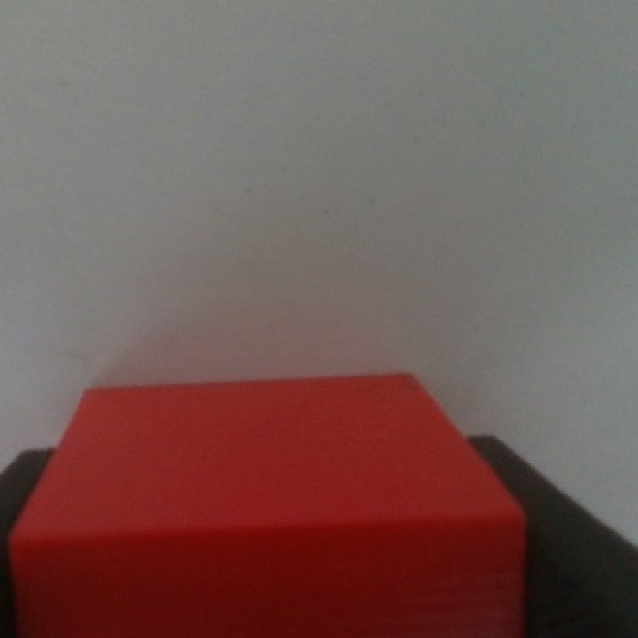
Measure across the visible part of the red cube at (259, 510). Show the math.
Actual size: about 5.4 cm
Edge pixels: (24, 510), (520, 510)
Size in pixels = 520 - 24 = 496 px
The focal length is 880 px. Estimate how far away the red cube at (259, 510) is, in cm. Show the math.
Depth = focal length * actual size / size in pixels = 880 * 5.4 / 496 = 9.6 cm
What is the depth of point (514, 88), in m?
0.130
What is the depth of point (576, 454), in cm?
13.9
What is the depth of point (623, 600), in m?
0.077
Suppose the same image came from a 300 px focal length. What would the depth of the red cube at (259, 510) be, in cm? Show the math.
Depth = focal length * actual size / size in pixels = 300 * 5.4 / 496 = 3.3 cm
